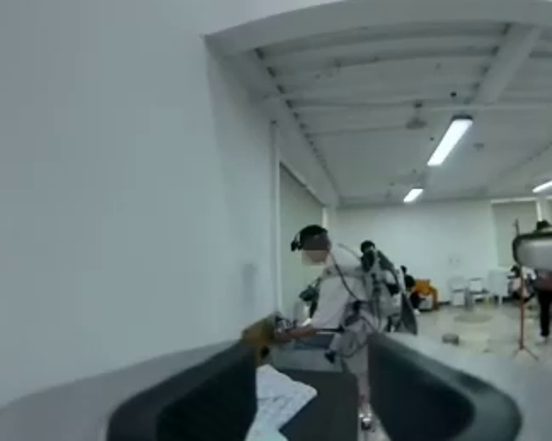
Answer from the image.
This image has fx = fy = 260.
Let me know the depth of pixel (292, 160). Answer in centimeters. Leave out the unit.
300.1
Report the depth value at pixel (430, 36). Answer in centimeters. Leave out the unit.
132.8
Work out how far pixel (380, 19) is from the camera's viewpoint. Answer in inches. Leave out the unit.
41.4
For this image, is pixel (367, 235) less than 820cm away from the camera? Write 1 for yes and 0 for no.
1
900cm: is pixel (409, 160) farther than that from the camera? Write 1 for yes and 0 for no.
0
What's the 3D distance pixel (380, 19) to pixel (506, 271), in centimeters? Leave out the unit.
535.6
